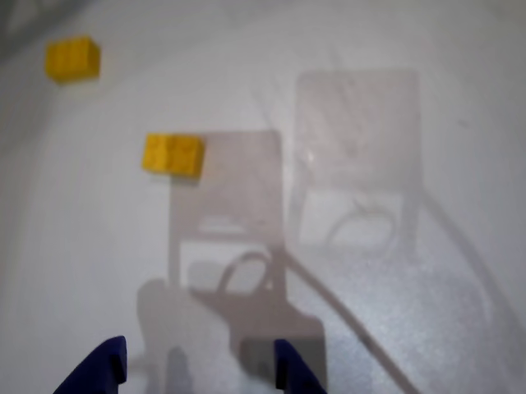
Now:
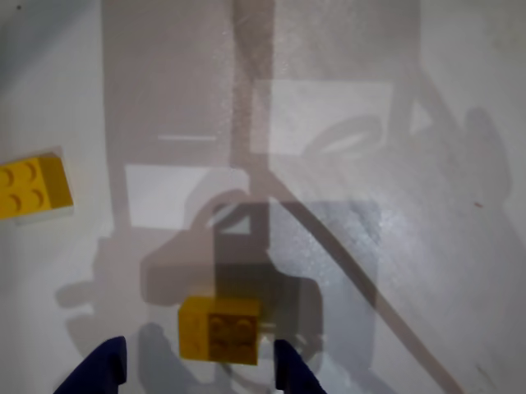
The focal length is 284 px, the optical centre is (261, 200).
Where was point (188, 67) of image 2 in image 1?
out of view
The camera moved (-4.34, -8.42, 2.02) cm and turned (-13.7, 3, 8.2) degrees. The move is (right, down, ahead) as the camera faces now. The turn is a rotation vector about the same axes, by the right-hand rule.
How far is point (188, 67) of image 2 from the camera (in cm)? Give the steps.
Same point in image 1: out of view, so can't triangulate
Depth by eye ≈ 8.8 cm
